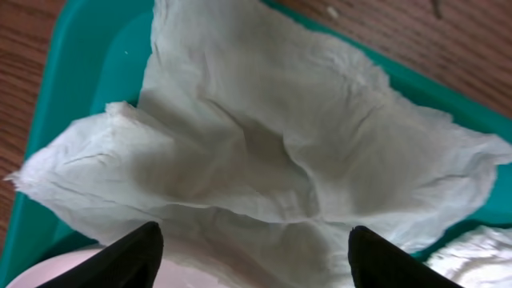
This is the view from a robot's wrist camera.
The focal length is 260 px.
the teal rectangular serving tray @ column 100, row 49 left or right of hand = left
the teal rectangular serving tray distance along gripper axis = 51 mm
